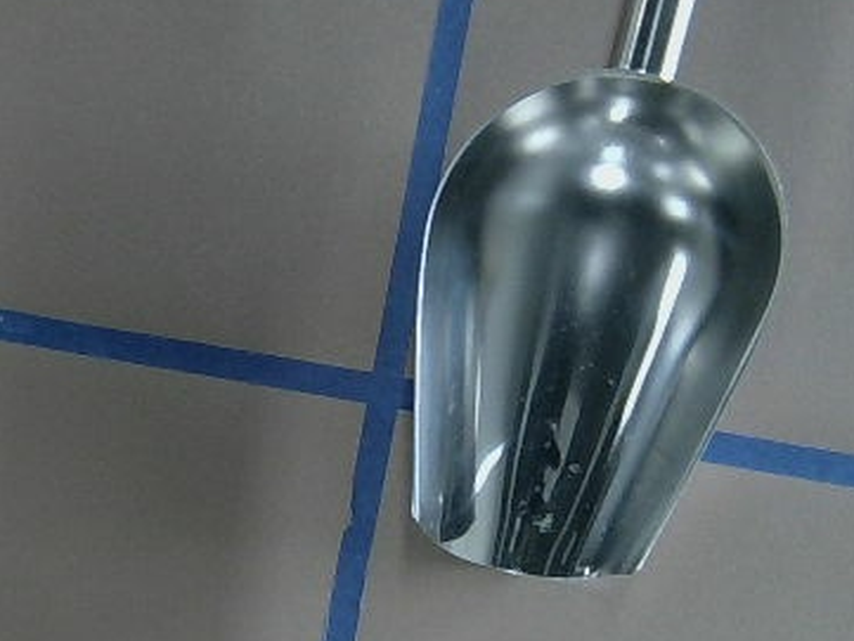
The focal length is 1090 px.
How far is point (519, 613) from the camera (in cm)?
35.0
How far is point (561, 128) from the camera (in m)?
0.312
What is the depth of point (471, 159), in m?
0.321
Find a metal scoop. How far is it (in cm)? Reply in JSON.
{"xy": [609, 223], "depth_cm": 31.0}
